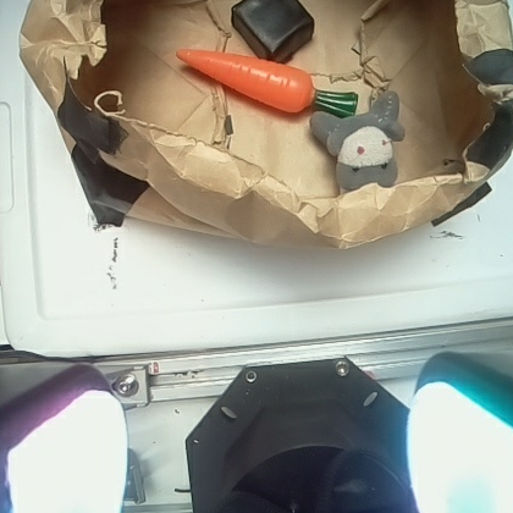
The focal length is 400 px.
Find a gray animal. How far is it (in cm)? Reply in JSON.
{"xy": [368, 139], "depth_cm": 23.8}
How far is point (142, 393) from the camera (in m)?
0.282
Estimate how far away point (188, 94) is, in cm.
28.4
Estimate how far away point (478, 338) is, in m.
0.283
